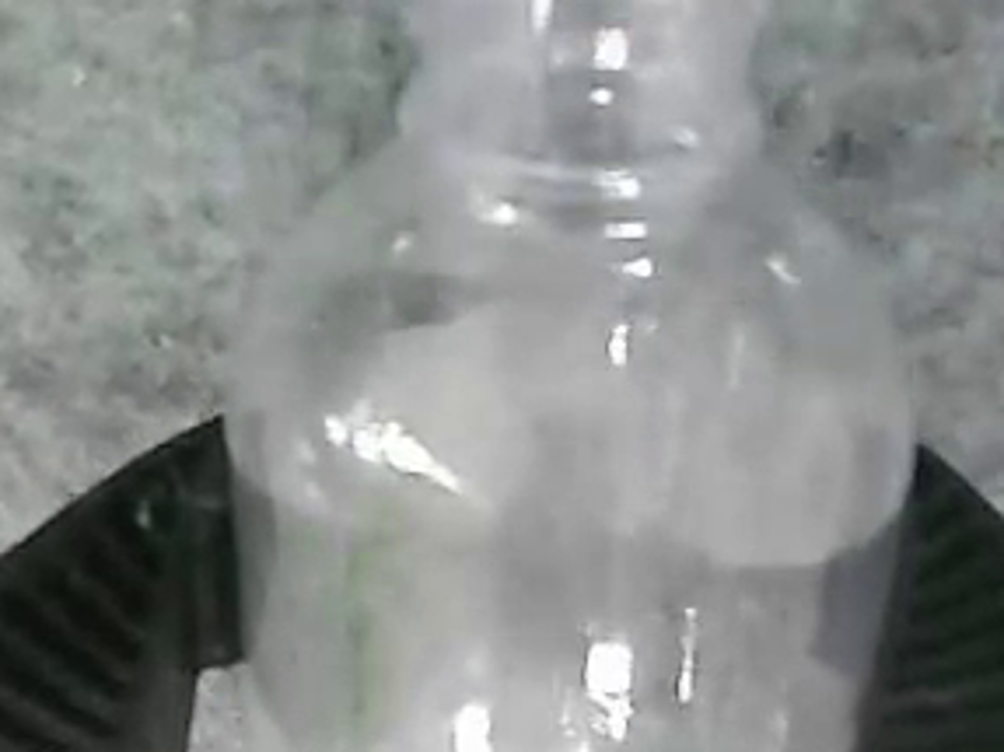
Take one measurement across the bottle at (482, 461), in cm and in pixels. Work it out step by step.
True size ≈ 5.0 cm
Edge pixels: (236, 461), (911, 461)
Size in pixels = 911 - 236 = 675 px
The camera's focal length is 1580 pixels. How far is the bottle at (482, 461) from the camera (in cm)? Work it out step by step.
Distance from the camera = focal length · true size / size in pixels = 1580 · 5.0 / 675 = 11.7 cm
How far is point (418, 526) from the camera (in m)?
0.120
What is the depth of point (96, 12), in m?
0.111
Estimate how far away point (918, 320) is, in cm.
11.7
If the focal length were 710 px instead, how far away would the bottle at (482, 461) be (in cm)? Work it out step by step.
Distance from the camera = focal length · true size / size in pixels = 710 · 5.0 / 675 = 5.3 cm
